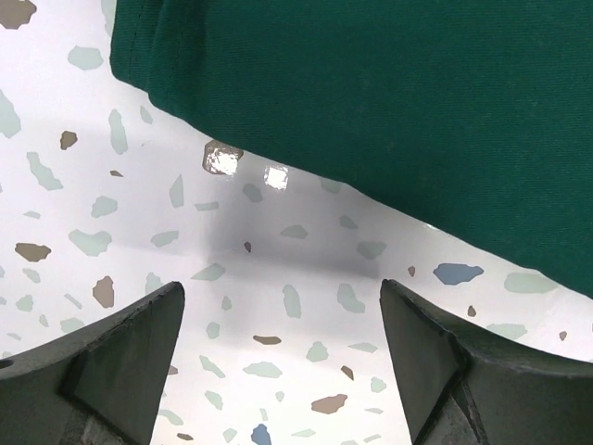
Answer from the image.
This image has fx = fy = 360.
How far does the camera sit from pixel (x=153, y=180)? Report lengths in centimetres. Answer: 15.4 centimetres.
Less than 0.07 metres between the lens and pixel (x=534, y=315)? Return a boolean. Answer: False
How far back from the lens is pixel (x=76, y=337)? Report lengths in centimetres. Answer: 8.8 centimetres.
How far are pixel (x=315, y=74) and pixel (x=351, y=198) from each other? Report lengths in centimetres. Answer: 4.9 centimetres.
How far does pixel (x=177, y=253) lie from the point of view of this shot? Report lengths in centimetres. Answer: 16.8 centimetres.
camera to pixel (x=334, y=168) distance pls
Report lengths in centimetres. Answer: 13.8 centimetres.
